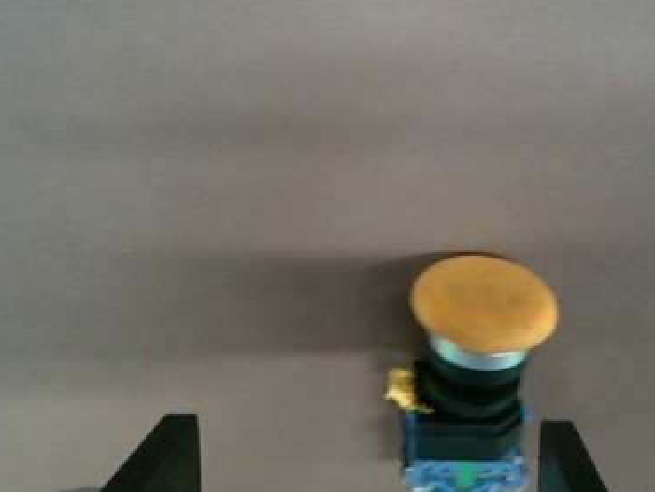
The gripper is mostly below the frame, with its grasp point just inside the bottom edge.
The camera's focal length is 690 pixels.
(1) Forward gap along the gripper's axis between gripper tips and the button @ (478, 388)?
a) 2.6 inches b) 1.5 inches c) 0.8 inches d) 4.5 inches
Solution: c) 0.8 inches
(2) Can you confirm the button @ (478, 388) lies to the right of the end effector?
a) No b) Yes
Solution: b) Yes
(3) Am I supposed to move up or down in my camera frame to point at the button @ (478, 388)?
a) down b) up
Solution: b) up
